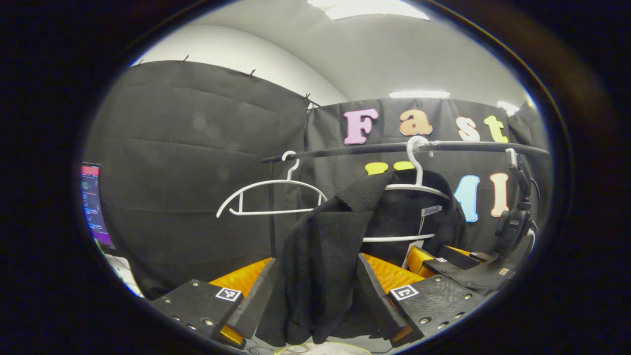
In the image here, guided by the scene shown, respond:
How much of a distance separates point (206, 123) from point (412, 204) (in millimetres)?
980

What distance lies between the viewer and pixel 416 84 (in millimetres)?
1795

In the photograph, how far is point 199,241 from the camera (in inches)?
24.66

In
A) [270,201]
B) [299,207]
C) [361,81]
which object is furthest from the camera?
[361,81]

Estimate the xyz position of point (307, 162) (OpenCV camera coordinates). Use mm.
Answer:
(-64, -141, 1292)

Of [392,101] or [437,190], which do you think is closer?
[437,190]

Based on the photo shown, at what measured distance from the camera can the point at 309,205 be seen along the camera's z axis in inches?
46.48

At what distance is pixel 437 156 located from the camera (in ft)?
2.52

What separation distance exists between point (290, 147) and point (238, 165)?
49.8 centimetres

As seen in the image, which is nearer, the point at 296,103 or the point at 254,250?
the point at 254,250

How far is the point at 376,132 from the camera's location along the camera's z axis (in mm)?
1047

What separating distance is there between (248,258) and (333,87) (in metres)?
2.83

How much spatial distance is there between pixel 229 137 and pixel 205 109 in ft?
0.84

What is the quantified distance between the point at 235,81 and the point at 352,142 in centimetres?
101.0

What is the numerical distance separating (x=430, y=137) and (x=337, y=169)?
0.74 meters

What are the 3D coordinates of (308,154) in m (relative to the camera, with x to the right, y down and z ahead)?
(-0.017, -0.068, 0.395)

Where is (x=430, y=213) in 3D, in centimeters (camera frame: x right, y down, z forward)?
(22.4, 7.8, 23.9)

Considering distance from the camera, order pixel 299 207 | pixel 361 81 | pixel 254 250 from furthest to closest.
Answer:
1. pixel 361 81
2. pixel 299 207
3. pixel 254 250

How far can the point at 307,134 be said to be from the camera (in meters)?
1.40

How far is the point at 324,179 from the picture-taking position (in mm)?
1193

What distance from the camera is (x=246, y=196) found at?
89.3 cm

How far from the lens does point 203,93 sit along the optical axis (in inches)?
24.29

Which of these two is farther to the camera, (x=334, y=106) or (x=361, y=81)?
(x=361, y=81)
